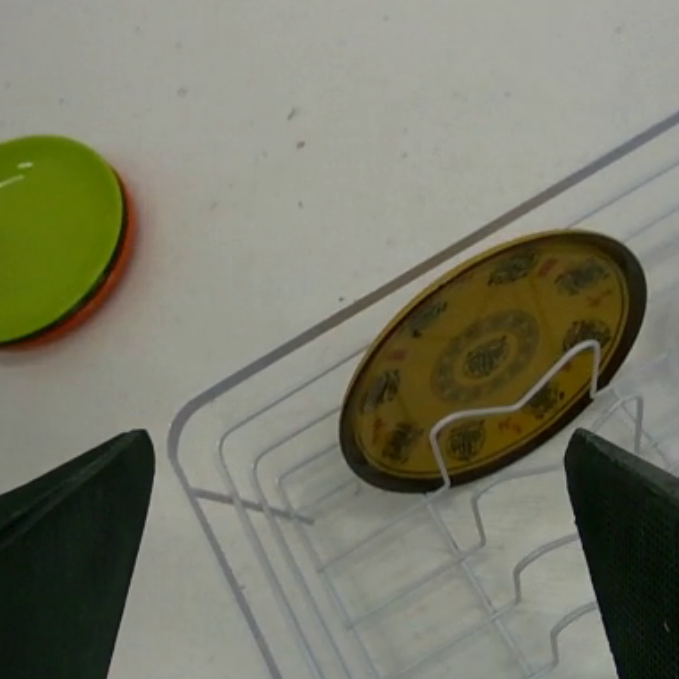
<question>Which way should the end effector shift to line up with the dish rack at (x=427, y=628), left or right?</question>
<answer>Confirmed: right.</answer>
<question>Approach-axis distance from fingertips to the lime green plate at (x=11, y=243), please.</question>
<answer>26.6 cm forward.</answer>
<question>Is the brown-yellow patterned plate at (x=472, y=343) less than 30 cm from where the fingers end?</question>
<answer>Yes.</answer>
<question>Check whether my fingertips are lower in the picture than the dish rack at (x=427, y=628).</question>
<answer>No.</answer>
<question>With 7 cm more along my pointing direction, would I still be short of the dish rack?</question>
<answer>No.</answer>
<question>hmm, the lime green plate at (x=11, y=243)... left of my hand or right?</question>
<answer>I'd say left.</answer>
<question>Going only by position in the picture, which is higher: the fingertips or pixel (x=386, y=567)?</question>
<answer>In the picture, the fingertips appear higher than pixel (x=386, y=567).</answer>
